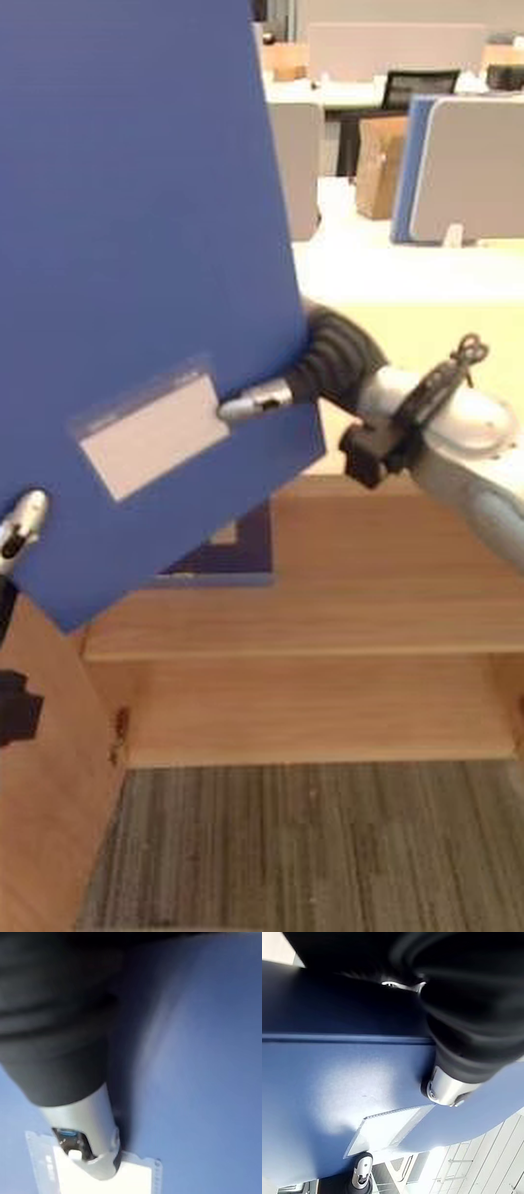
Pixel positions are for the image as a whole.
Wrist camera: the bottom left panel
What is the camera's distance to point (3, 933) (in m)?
0.049

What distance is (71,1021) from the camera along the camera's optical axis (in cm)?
6.3

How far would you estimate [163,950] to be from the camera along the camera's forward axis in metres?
0.074

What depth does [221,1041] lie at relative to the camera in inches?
3.04

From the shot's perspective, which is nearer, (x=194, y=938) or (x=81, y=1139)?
(x=194, y=938)

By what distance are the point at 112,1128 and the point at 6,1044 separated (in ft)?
0.210

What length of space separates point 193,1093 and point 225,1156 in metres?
0.043

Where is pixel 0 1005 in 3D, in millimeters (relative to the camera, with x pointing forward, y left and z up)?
(79, 58, 25)

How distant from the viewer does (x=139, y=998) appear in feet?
0.294

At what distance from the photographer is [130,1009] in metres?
0.091

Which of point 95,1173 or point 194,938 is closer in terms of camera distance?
point 194,938

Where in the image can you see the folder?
(106, 1191)

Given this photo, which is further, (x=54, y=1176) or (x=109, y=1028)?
(x=54, y=1176)

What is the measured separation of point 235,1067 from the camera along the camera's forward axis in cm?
8.1

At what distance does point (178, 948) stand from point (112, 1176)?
0.130 m

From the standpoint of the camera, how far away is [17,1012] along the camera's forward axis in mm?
68

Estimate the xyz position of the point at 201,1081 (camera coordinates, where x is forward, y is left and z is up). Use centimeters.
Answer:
(8.8, -3.3, -0.9)

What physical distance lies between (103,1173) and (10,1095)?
0.274ft
